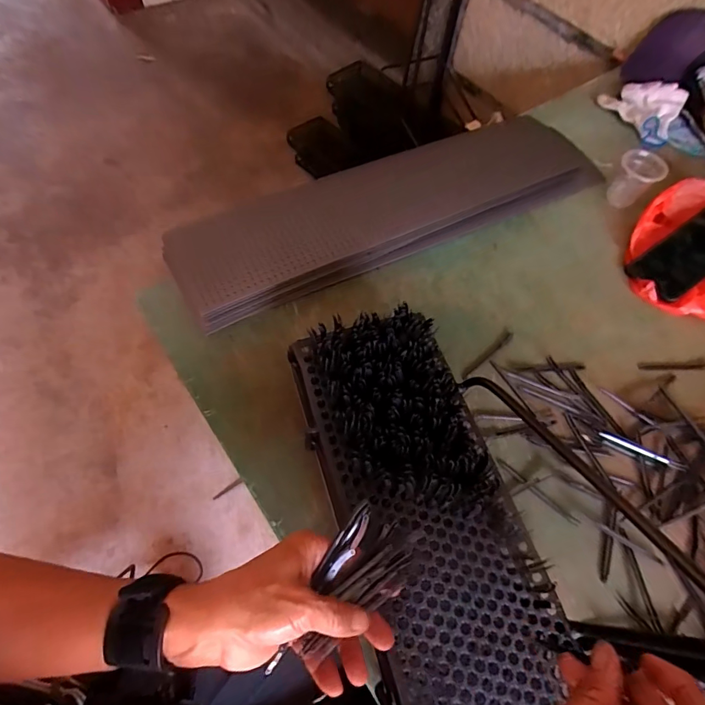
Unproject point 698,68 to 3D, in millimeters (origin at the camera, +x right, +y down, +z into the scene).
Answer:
(658, -539, 808)

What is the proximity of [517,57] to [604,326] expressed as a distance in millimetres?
960

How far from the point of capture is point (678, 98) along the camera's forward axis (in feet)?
2.514

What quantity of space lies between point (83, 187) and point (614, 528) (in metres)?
1.615

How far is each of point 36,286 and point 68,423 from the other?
1.333ft

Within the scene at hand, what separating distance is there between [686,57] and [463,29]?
658mm

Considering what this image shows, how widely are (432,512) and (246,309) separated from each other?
1.013ft

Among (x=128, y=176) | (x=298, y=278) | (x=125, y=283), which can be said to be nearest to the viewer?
(x=298, y=278)

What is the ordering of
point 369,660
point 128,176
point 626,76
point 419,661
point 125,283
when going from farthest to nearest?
point 128,176, point 125,283, point 626,76, point 369,660, point 419,661

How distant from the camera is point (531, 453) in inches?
18.71

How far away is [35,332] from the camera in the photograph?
1070 mm

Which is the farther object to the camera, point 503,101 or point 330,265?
point 503,101

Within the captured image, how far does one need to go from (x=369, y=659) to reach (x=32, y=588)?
27.3 centimetres

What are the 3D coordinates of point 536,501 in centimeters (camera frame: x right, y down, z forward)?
(19.5, 15.7, 45.0)

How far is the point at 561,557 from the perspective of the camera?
42.1 centimetres

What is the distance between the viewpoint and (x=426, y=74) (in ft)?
4.531

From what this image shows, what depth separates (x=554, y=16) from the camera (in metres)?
1.037

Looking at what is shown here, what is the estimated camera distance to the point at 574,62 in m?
1.056

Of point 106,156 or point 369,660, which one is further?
point 106,156

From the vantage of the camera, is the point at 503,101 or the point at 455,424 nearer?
the point at 455,424

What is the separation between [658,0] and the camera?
2.743ft

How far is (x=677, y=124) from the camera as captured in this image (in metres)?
0.785

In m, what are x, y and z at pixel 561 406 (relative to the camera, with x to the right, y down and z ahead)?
(0.248, 0.063, 0.503)
